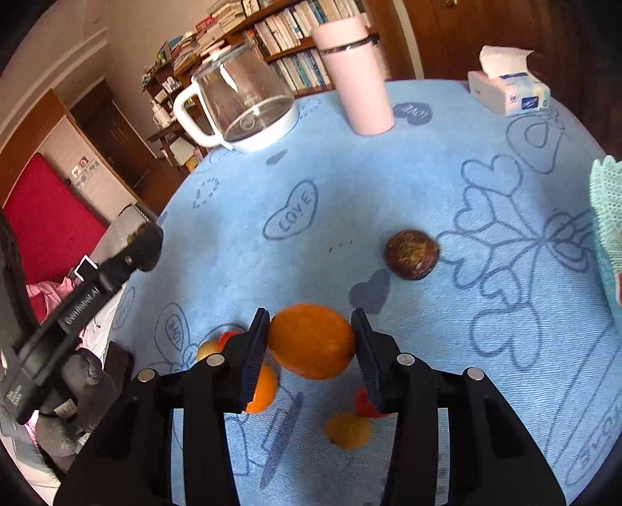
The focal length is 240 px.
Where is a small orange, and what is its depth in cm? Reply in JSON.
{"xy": [310, 339], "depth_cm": 9.9}
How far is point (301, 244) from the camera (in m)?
0.227
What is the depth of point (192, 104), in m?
1.551
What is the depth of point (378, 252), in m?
0.191
